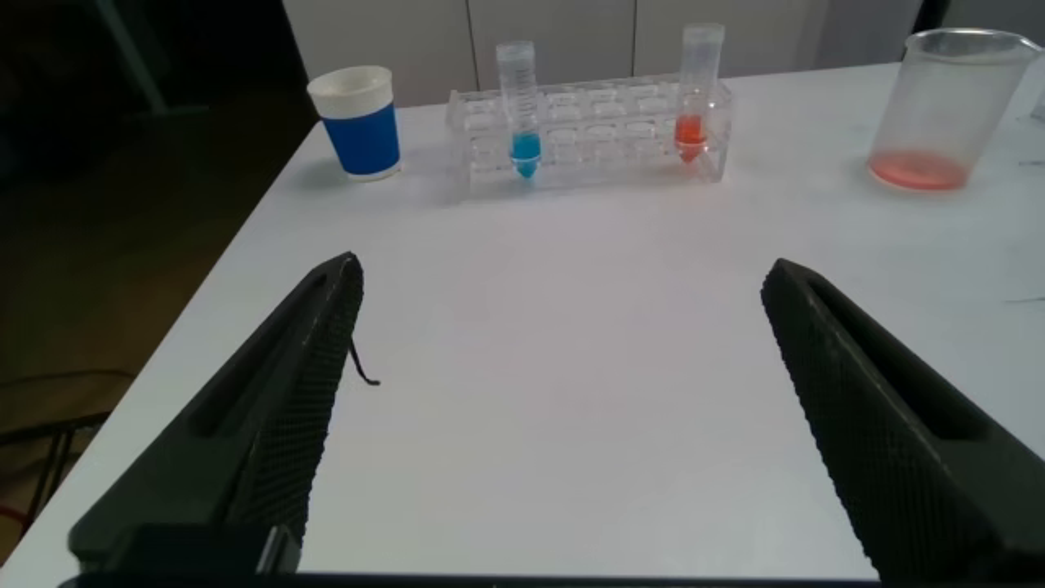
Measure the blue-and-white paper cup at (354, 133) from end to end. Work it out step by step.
Real size ≈ 10.7 cm
Endpoints: (347, 67), (359, 179)
Size in the image = √((359 - 347)² + (179 - 67)²) = 113 px
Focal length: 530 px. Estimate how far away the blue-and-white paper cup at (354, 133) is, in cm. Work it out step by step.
Depth = focal length · real size / size in the image = 530 · 10.7 / 113 = 50.2 cm
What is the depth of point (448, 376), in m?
0.324
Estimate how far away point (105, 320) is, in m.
1.624
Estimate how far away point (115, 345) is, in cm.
153.4
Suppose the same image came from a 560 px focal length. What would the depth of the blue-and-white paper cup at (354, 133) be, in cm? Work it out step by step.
Depth = focal length · real size / size in the image = 560 · 10.7 / 113 = 53.0 cm
